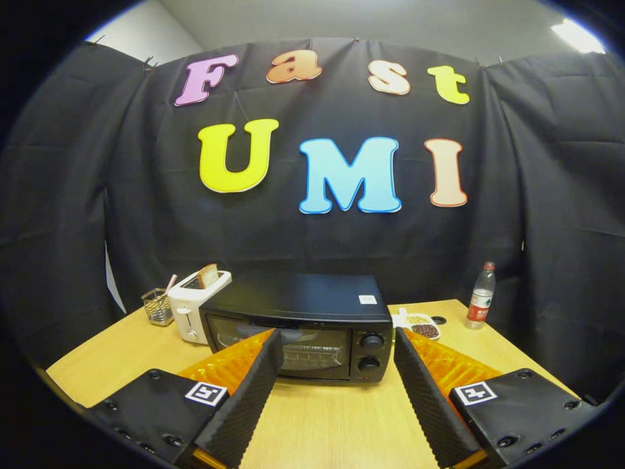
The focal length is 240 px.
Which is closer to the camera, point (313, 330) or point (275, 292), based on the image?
point (313, 330)

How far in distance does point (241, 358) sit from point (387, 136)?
33.53 inches

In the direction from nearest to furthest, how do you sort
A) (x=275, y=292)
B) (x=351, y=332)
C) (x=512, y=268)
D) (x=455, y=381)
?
1. (x=455, y=381)
2. (x=351, y=332)
3. (x=275, y=292)
4. (x=512, y=268)

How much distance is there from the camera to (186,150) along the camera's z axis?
0.801 m

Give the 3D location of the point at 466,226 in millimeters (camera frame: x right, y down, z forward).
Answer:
(560, -34, 740)

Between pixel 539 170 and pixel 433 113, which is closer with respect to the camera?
pixel 539 170

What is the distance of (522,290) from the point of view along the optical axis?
1.916 ft

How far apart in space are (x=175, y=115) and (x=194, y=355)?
104.1 centimetres

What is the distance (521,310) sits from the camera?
1.880 ft

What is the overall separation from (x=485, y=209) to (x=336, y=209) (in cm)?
54.2

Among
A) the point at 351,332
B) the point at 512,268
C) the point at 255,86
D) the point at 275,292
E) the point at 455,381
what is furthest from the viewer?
the point at 255,86

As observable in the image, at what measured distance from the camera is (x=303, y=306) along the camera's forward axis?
358 millimetres

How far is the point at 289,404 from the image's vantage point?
0.292 meters

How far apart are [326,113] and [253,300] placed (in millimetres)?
744

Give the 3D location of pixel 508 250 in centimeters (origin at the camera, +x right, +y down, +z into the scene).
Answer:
(69.2, 6.6, 63.3)

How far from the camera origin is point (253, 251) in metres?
0.820

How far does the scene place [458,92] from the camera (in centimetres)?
67.6

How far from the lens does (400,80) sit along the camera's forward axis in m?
0.707

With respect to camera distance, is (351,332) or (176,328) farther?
(176,328)

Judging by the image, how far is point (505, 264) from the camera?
63.8cm

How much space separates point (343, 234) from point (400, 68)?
0.833m

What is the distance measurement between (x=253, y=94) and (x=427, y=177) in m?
0.776

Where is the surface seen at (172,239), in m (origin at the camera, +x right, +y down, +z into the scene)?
(-0.573, 0.021, 0.837)
